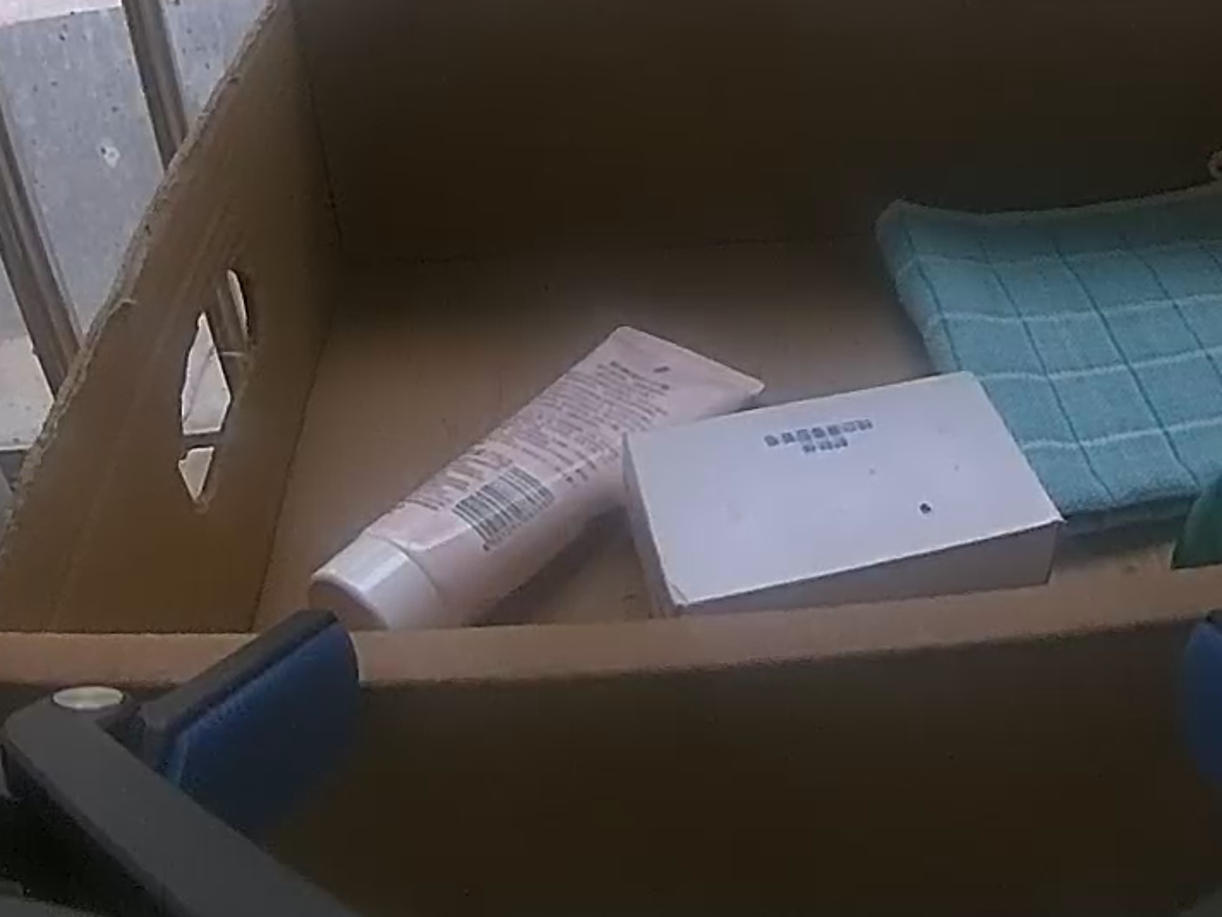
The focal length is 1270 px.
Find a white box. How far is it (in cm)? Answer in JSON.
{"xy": [896, 488], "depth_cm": 35.7}
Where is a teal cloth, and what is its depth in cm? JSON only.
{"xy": [1145, 340], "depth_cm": 43.9}
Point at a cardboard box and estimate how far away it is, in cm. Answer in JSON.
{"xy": [448, 170], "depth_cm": 48.5}
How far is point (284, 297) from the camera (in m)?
0.438
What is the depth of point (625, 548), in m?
0.385
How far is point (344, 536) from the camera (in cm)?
39.8
